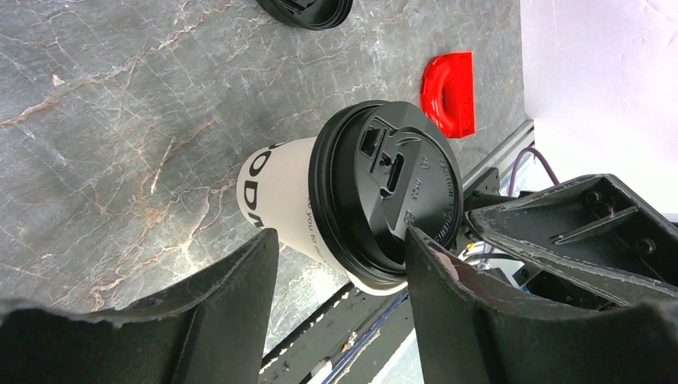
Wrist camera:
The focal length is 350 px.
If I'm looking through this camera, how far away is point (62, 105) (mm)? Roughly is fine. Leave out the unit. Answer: 161
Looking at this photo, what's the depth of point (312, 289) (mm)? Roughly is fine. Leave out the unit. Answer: 288
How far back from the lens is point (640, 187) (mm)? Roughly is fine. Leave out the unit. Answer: 602
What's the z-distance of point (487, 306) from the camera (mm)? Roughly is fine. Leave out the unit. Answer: 69
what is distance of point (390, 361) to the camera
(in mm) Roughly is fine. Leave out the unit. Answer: 381
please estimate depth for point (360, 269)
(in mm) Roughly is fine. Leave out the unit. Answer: 152
